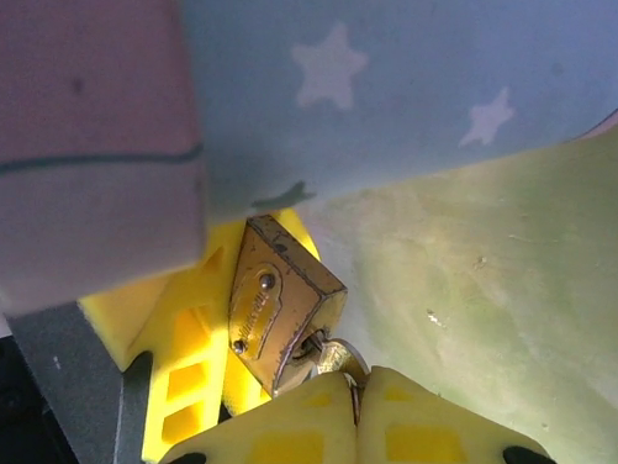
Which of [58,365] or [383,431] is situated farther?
[58,365]

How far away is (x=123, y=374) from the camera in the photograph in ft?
0.29

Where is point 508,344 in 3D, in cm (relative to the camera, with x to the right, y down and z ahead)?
(4.0, 2.3, 9.5)

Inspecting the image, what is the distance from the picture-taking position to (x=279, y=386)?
9.8cm

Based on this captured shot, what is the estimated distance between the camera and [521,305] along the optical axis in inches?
3.52

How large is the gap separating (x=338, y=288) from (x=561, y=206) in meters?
0.04

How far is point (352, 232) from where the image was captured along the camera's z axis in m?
0.14

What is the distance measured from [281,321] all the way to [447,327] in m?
0.04

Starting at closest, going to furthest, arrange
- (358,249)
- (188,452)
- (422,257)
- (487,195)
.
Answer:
(188,452), (487,195), (422,257), (358,249)

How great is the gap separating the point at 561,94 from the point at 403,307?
3.19 inches

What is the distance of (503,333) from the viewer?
0.314 ft

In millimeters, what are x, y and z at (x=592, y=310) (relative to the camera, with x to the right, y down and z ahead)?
(46, 13, 75)

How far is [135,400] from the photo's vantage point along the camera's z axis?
92 mm

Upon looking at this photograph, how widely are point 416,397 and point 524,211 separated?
0.04 metres

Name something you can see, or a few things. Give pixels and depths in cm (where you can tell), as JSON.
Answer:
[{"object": "tin", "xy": [440, 35]}, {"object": "padlock", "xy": [278, 300], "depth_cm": 9.4}, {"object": "key", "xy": [336, 358], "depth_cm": 9.4}]

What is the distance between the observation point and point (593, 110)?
0.200 ft

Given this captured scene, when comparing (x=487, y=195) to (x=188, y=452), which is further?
(x=487, y=195)

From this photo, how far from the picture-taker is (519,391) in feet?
0.31
